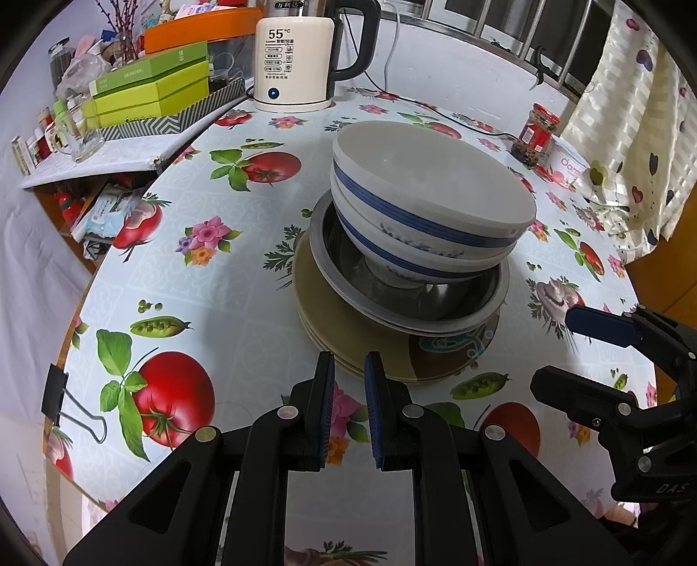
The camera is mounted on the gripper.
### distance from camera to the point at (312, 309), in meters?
~0.155 meters

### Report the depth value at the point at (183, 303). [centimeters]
~17.7 centimeters

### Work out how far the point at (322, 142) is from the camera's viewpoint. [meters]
~0.314 meters

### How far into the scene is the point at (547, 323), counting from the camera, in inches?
~8.4 inches

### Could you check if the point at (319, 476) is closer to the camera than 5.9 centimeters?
no

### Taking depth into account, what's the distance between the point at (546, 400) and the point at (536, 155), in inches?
~21.2 inches

